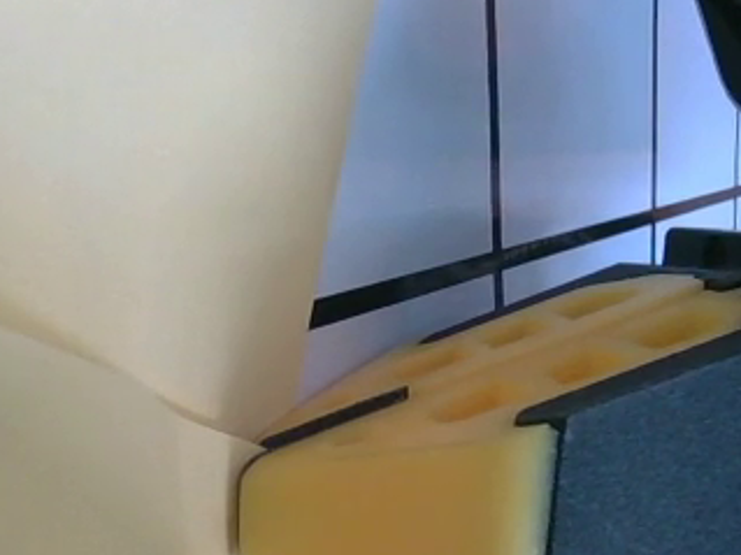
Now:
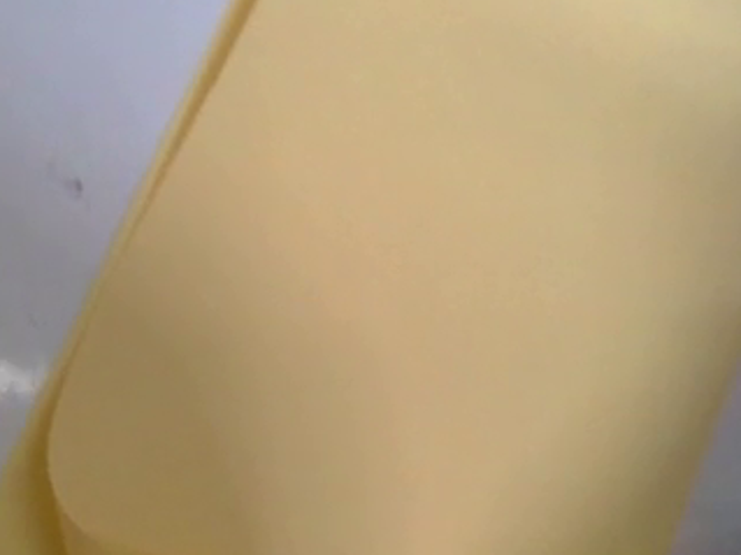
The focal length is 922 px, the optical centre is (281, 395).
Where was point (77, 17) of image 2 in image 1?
out of view
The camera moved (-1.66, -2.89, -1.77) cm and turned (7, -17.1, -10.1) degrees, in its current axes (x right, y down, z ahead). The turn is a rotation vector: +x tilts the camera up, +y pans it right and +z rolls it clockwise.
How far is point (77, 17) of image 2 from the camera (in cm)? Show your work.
In image 1: out of view, so can't triangulate
Estimated depth ≈ 7.6 cm
